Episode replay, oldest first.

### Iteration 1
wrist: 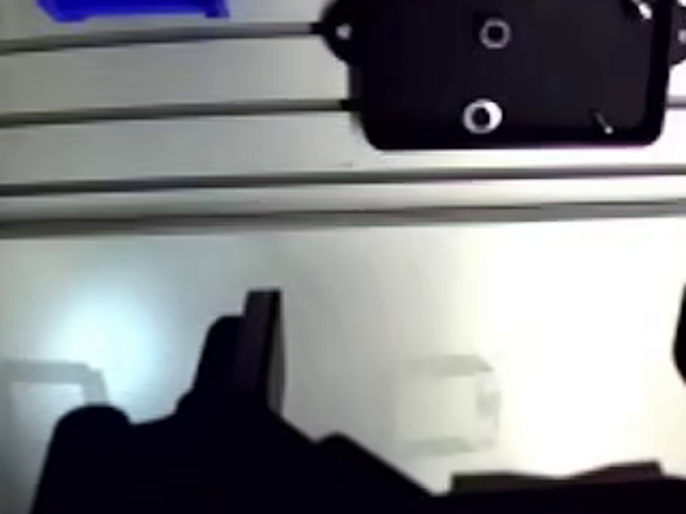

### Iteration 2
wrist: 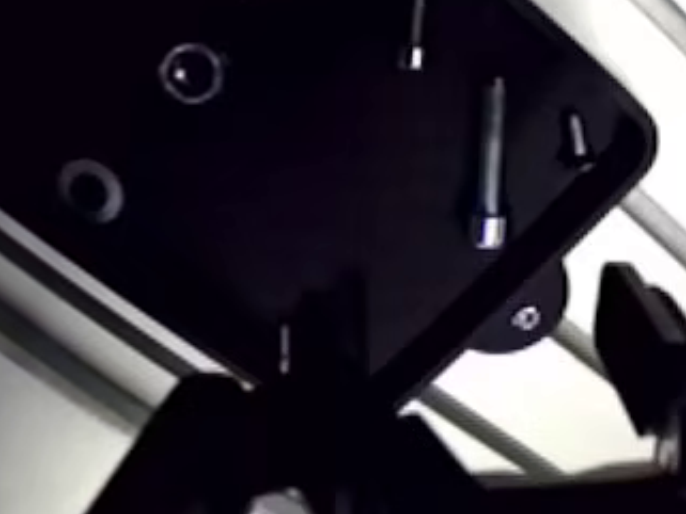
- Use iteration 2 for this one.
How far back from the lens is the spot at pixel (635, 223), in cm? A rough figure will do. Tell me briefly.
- I'd estimate 26 centimeters.
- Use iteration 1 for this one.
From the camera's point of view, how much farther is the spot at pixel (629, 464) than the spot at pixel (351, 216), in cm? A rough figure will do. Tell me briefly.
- Depth difference is 11 centimeters.
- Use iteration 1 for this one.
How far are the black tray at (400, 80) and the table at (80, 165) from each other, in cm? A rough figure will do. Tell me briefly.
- It comes to 22 centimeters.
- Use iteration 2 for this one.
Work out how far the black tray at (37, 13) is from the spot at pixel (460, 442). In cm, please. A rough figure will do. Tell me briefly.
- 21 centimeters
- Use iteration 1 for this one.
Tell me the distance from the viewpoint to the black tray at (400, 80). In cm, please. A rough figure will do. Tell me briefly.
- Maybe 50 centimeters.
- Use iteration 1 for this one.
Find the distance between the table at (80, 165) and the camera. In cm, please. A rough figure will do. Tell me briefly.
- The camera is 52 centimeters from the table at (80, 165).
